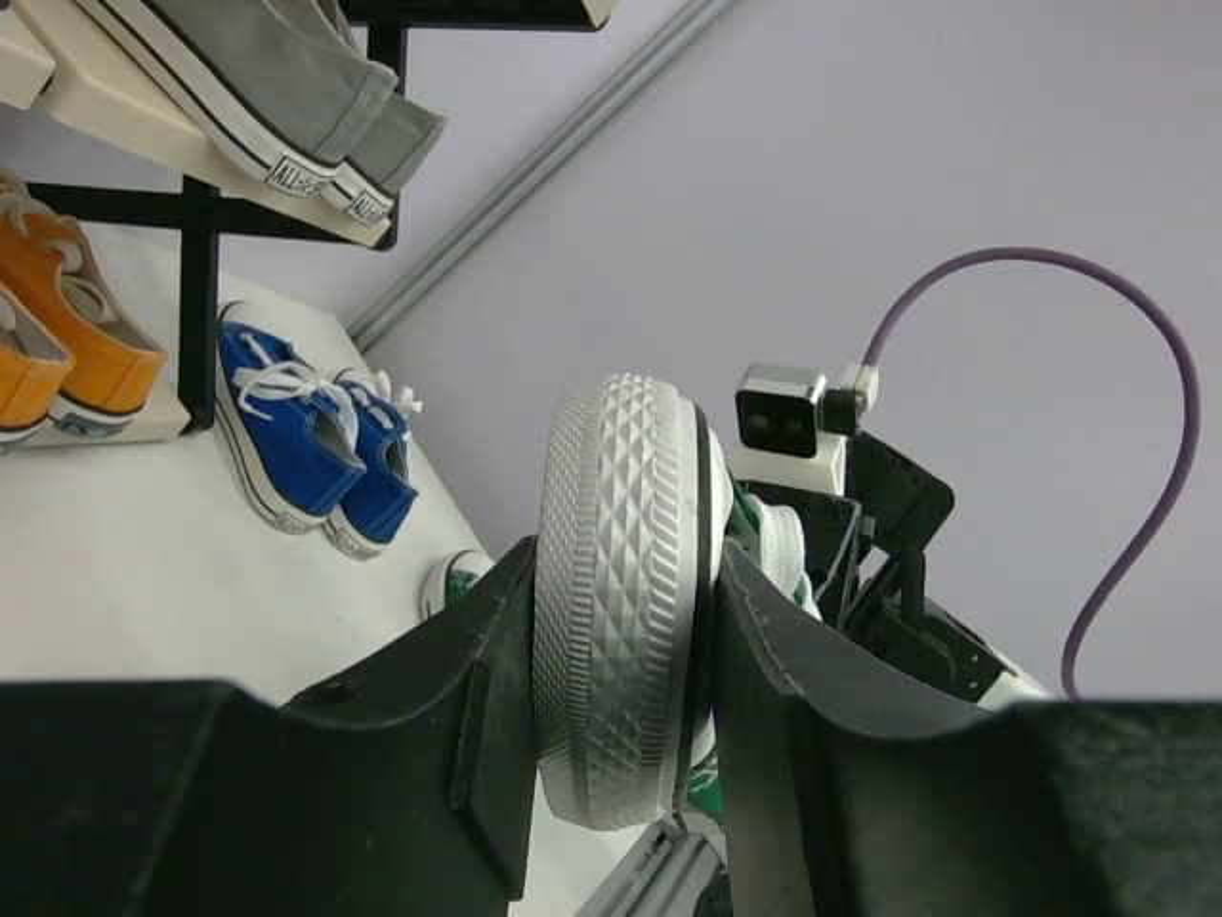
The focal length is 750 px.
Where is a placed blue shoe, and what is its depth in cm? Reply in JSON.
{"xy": [375, 507], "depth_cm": 61.6}
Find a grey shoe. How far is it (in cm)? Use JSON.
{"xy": [287, 100], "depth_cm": 33.6}
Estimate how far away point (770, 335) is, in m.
0.83
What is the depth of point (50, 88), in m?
0.28
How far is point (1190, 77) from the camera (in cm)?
72.3
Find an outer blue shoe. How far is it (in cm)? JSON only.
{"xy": [287, 419], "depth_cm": 59.1}
